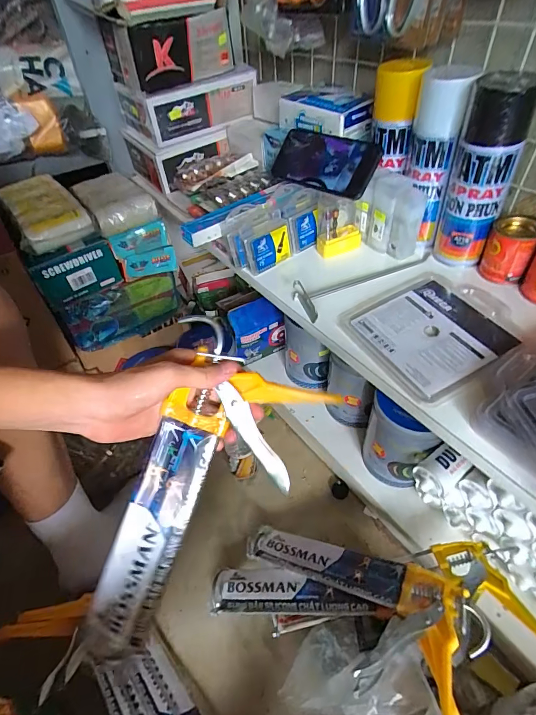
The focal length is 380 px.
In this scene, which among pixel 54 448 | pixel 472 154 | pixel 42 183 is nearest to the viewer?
pixel 472 154

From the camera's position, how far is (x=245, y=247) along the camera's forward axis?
0.523 metres

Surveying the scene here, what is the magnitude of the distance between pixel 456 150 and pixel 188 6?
1.685 feet

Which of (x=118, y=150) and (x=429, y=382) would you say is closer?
(x=429, y=382)

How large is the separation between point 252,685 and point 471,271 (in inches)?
24.87

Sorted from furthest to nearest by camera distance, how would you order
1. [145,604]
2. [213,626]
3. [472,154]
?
[213,626], [472,154], [145,604]

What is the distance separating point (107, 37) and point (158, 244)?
368 millimetres

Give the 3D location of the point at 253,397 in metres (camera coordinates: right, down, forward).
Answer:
(-0.014, 0.037, 0.350)

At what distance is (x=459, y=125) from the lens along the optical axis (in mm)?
432

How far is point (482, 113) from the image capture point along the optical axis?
0.402 meters

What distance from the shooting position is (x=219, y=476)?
0.720 m

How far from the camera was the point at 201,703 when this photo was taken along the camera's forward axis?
1.616ft

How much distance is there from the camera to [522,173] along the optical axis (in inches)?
18.89

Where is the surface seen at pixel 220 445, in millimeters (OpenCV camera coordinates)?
(-45, 83, 355)

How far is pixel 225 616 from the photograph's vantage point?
56.3 cm

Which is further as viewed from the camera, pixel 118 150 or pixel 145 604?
pixel 118 150

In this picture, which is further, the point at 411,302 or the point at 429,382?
the point at 411,302

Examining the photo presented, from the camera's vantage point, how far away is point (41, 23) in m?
0.831

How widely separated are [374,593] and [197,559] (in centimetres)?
29.6

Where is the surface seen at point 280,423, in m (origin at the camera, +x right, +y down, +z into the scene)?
(0.027, 0.139, 0.792)

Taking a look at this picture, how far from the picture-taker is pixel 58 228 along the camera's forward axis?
550 mm

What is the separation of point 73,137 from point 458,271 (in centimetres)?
73.6

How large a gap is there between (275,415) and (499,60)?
65.3 centimetres
